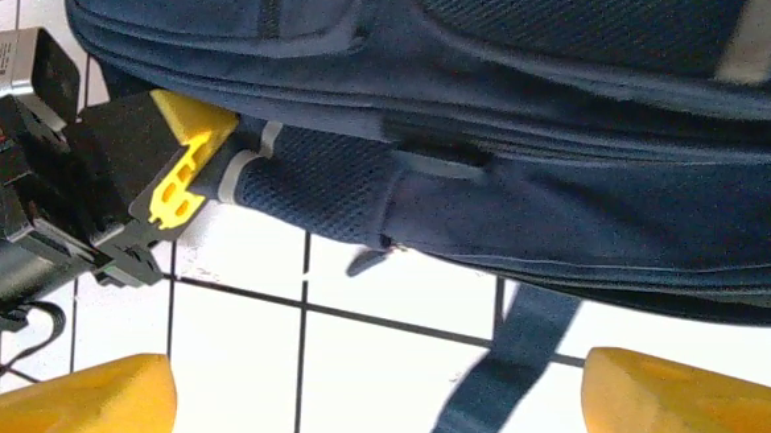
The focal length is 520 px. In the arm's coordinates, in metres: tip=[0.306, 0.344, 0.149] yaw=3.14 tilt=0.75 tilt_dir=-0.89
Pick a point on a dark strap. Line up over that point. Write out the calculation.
Dark strap: pixel (483, 392)
Spot straight below the gripper: (545, 296)
Gap right in the image ≈ -0.028 m
Gap up in the image ≈ -0.041 m
Image right, in the arm's axes = (cos(yaw), sin(yaw)) = (cos(3.14), sin(3.14)) = (-1.000, 0.002)
Image up, in the arm's axes = (-sin(yaw), cos(yaw)) = (-0.002, -1.000)
Move = gap right × image right + gap up × image up = -0.028 × (-1.000, 0.002) + (-0.041) × (-0.002, -1.000) = (0.028, 0.041) m
New position = tip + move = (0.306, 0.344) + (0.028, 0.041) = (0.334, 0.385) m
Distance to move = √(0.028² + 0.041²) = 0.050 m
Lined up before moving (within 0.02 m)? 0.050 ≥ 0.02, so no
